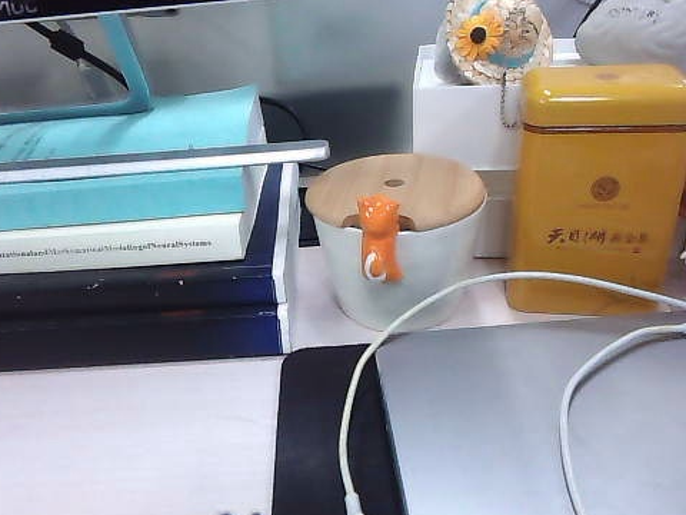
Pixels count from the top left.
The yellow tin at [609, 188] and the black mat at [335, 504]: which one is nearer to the camera? Answer: the black mat
What's the camera's distance to the cup at [395, 252]? Answer: approximately 34.8 centimetres
Is pixel [167, 318] out past 50 centimetres from the camera? (yes/no) Answer: no
Quick check: how far is the black mat at [335, 504] from the cup at [395, 252]? Answer: approximately 13.2 centimetres
